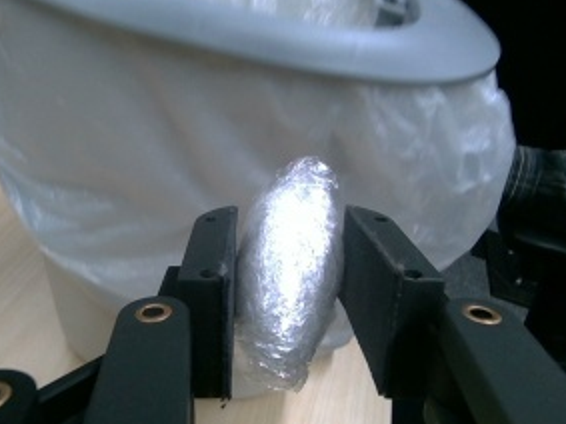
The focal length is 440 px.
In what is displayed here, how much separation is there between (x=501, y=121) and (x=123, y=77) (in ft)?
0.437

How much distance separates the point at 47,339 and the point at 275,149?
0.246 meters

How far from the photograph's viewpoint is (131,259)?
176mm

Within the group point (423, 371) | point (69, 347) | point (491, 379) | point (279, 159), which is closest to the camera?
point (491, 379)

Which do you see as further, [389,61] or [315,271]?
[389,61]

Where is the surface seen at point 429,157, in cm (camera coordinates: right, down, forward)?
(4.8, -1.8, 14.8)

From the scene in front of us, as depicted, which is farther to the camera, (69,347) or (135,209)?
(69,347)

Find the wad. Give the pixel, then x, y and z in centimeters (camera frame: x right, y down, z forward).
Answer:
(289, 265), at (0.1, 1.1, 9.3)

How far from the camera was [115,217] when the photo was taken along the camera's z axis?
0.166m

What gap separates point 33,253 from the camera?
13.49 inches

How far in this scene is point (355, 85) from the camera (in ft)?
0.431

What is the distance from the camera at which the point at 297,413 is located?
0.299 meters

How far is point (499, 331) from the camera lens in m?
0.068

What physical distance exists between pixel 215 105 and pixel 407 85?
6.0 centimetres

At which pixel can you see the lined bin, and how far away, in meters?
[229,105], 0.135 meters

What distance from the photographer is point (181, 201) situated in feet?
0.528

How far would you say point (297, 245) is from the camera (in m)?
0.095

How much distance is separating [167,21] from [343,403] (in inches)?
11.06

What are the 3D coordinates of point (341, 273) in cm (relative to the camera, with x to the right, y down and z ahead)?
(1.3, 1.4, 10.1)
